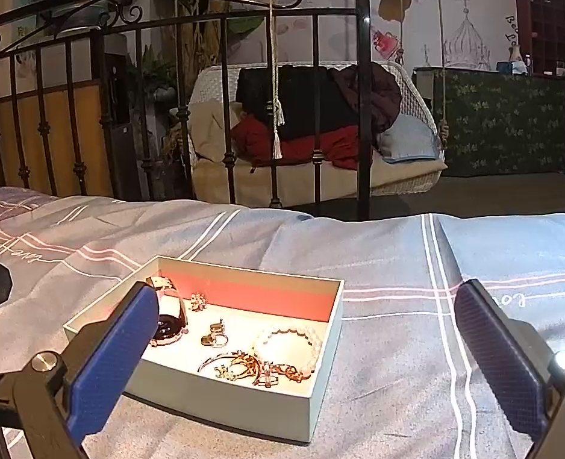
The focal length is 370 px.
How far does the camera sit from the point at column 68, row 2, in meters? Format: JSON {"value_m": 0.741}
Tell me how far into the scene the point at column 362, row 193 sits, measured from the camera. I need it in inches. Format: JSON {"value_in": 37.9}
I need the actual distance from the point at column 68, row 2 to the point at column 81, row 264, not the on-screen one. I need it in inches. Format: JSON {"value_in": 30.6}
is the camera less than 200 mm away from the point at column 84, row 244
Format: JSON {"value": false}
